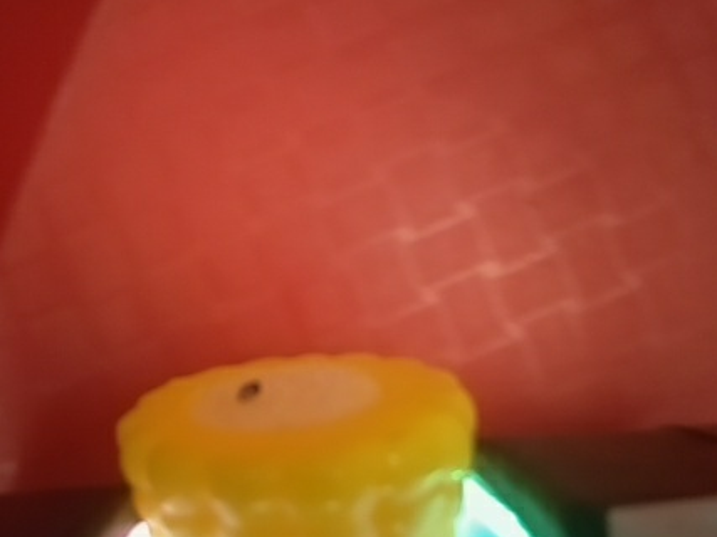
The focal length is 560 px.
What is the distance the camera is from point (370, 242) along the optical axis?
0.08 m

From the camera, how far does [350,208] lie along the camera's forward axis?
7.9 centimetres

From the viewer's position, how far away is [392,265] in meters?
0.08

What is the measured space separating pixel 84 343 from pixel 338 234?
3.9cm

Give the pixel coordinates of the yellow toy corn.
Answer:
[303, 527]

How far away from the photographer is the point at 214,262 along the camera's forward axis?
7.7 cm

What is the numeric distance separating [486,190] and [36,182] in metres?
0.06

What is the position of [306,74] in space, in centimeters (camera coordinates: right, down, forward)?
(-0.7, -2.7, 8.0)

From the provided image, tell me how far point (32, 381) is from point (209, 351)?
0.03 meters

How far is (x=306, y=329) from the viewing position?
0.08 meters

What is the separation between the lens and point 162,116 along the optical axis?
0.08 m

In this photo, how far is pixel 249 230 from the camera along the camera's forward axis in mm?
77

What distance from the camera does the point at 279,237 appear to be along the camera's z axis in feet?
0.25

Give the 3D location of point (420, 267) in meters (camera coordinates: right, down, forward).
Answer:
(0.009, 0.000, 0.079)
